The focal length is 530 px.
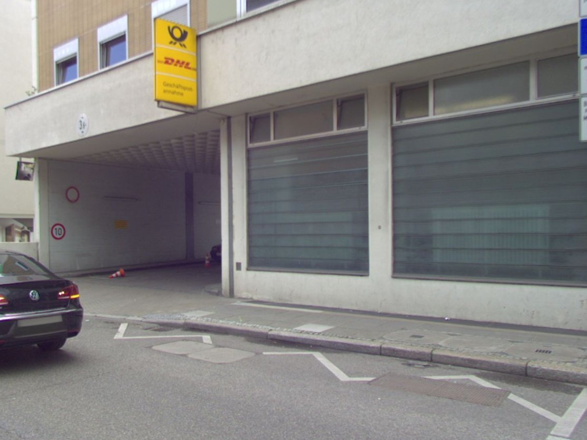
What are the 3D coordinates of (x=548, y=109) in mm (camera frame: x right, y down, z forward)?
(3730, -1589, 8486)

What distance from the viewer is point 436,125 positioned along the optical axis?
30.8 ft

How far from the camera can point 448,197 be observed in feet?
30.3

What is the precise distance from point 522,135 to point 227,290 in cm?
658

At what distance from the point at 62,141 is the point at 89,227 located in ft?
16.1

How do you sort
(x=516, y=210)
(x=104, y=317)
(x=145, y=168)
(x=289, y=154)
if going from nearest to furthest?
1. (x=516, y=210)
2. (x=104, y=317)
3. (x=289, y=154)
4. (x=145, y=168)

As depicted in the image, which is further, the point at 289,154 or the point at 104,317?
the point at 289,154

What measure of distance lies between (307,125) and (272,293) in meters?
3.47

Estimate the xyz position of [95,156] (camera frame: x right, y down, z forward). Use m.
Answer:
(-6.53, -2.07, 16.78)

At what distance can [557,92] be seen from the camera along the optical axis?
844 cm

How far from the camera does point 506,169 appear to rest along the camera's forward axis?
8.81 meters

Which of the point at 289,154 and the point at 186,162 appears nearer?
the point at 289,154

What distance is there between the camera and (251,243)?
38.2ft

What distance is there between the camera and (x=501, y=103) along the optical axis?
8766mm

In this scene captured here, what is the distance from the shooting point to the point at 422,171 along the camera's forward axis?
9.51 m

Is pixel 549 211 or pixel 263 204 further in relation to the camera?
pixel 263 204

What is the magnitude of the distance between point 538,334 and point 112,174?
616 inches

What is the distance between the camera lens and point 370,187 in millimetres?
9951

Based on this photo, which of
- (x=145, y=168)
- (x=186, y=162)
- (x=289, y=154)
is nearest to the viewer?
(x=289, y=154)

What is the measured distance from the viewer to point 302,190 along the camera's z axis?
1095 centimetres

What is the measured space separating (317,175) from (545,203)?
13.1ft

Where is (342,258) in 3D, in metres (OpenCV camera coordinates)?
(0.92, 0.73, 10.44)

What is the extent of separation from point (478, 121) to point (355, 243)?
2.93 metres
